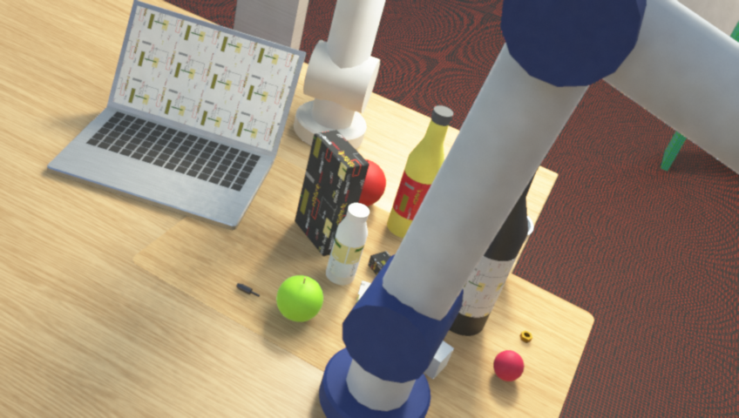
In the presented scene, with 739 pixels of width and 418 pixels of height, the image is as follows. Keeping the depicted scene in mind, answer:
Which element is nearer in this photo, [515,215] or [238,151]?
[515,215]

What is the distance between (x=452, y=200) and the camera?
0.739 meters

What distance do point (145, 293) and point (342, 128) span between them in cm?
52.9

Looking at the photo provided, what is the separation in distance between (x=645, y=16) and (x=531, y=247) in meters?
2.186

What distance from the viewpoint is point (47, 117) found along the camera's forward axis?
1.296 meters

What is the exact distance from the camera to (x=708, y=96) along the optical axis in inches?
23.28

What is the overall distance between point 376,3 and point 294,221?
39.2cm

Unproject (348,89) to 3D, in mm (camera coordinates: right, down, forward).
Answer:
(-38, -210, 1344)

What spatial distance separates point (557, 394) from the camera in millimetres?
1072

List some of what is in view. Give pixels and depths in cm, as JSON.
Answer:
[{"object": "bottle", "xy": [419, 172], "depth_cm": 118.6}, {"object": "laptop", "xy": [187, 117], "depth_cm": 133.6}]

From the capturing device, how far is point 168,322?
1009 millimetres

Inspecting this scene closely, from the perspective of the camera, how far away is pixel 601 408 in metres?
2.199

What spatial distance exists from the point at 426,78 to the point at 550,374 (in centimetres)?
261.7

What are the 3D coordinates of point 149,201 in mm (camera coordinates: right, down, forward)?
(-338, -11, 1177)

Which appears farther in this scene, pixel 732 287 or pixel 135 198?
pixel 732 287

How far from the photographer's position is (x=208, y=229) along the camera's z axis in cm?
116.9

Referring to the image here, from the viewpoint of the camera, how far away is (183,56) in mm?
1322

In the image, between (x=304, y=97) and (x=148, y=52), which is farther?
(x=304, y=97)
